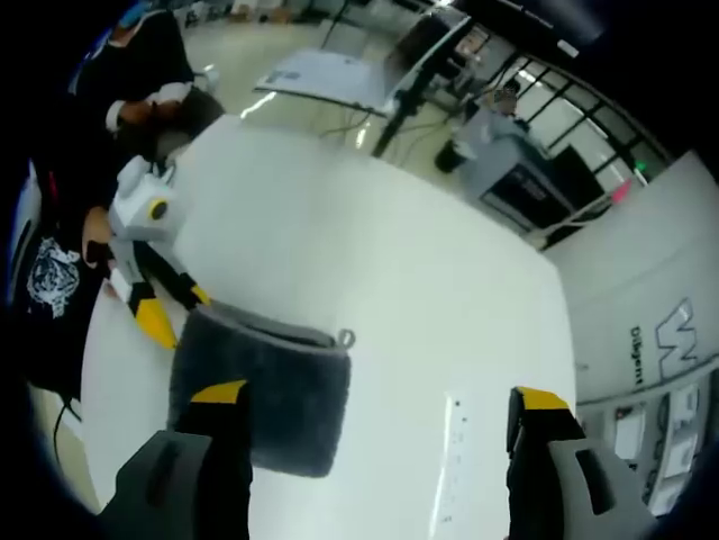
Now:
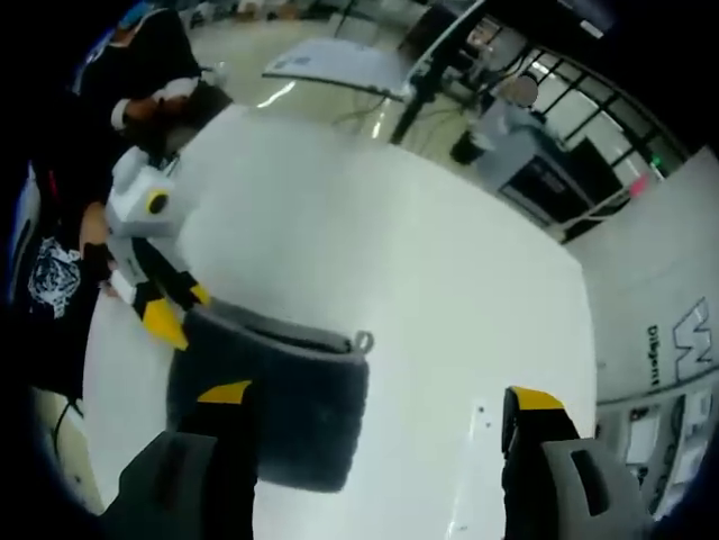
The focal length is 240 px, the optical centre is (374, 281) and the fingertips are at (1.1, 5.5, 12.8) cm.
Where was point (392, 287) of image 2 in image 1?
[372, 289]
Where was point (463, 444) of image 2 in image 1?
[442, 437]
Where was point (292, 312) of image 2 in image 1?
[280, 310]
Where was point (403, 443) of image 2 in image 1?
[385, 433]
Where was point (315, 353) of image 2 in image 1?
[302, 346]
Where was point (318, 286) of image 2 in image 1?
[304, 287]
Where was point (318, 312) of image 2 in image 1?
[303, 310]
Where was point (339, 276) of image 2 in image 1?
[323, 278]
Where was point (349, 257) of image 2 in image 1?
[332, 261]
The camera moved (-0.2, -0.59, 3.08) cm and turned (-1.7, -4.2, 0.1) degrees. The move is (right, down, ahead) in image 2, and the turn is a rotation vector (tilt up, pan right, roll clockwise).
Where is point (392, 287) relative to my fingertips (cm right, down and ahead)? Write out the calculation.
Same point in image 1: (372, 289)
Lens distortion: small
With the camera's turn undone = (372, 289) rotated by (1.7, 4.2, -0.1) degrees = (390, 282)
Parallax in y = 282 - 287 = -5 px, too small to triangulate
Depth ≈ 32.3 cm
Right of the camera = (x - centre x) · depth / focal length = (392 - 374) · 32.3 / 240 = 2.4 cm
Down from the camera = (y - centre y) · depth / focal length = (287 - 281) · 32.3 / 240 = 0.8 cm
From the fingertips = (right, down, depth) - fingertips = (2.4, 0.8, 32.3) - (1.1, 5.5, 12.8) = (1.3, -4.7, 19.5) cm
Would closing now pinch that exact spot? no
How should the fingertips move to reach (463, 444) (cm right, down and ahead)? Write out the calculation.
Same point in image 1: (442, 437)
Lens distortion: too large to triangulate
Depth ≈ 27.3 cm
Right of the camera ≈ 13.0 cm
Down from the camera ≈ 24.0 cm
From the fingertips = (right, down, depth) - fingertips = (13.0, 24.0, 27.3) - (1.1, 5.5, 12.8) = (11.9, 18.5, 14.5) cm
Would closing now pinch that exact spot? no
